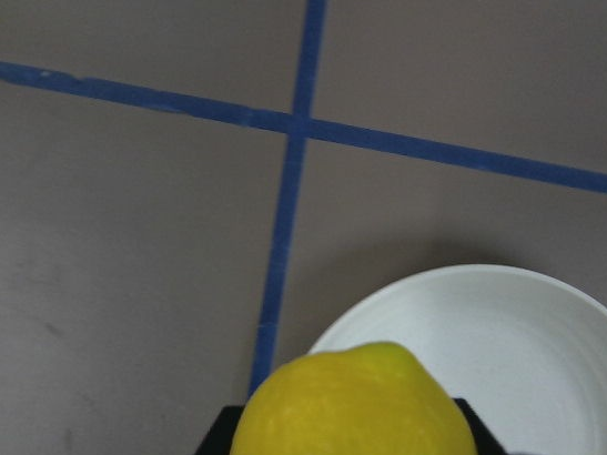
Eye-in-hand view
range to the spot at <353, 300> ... 269mm
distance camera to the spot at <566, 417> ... 271mm
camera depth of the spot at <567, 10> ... 266mm
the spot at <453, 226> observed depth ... 268mm
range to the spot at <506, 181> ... 268mm
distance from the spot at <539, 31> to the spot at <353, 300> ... 168mm
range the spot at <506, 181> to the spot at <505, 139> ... 22mm
